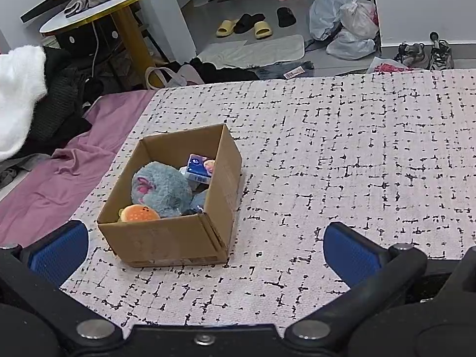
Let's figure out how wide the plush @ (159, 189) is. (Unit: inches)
3.8 in
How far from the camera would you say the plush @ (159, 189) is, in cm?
52.7 cm
